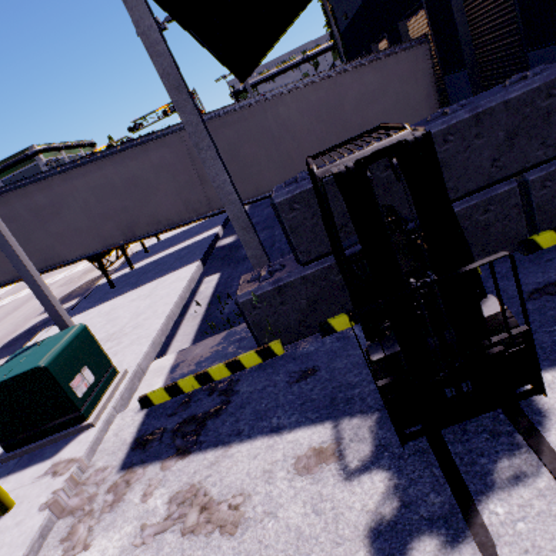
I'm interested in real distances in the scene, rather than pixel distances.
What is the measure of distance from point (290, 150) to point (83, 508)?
11847 mm

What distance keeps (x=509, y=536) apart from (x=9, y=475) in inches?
240

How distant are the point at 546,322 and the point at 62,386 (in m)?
5.84

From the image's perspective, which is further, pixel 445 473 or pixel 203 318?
pixel 203 318

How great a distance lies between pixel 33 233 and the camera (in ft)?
50.6

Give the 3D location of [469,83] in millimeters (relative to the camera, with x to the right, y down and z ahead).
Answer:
(4932, -4890, 12011)

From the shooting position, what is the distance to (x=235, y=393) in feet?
18.5

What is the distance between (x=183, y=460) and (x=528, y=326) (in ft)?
11.9

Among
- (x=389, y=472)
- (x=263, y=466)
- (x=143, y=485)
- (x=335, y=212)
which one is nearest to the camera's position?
(x=389, y=472)

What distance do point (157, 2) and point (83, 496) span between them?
29.1 feet

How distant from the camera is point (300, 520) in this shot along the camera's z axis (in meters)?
3.31

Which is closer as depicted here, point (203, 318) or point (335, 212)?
point (335, 212)

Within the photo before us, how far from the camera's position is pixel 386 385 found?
3.41 m

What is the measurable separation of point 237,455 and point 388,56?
12750 mm

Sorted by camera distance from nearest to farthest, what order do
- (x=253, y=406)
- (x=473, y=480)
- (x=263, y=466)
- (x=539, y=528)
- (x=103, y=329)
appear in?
(x=539, y=528) < (x=473, y=480) < (x=263, y=466) < (x=253, y=406) < (x=103, y=329)

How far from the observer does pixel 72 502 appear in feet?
16.3

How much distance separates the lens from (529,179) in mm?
5678

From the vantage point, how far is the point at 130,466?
5134 mm

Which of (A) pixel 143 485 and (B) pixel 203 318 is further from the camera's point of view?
(B) pixel 203 318

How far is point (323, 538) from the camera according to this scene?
10.1 ft

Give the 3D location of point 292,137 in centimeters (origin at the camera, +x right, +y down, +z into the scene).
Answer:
(49, -414, 1440)

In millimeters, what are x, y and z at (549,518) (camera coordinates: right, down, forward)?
(1625, 1435, 2487)

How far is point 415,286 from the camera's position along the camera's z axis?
3106mm
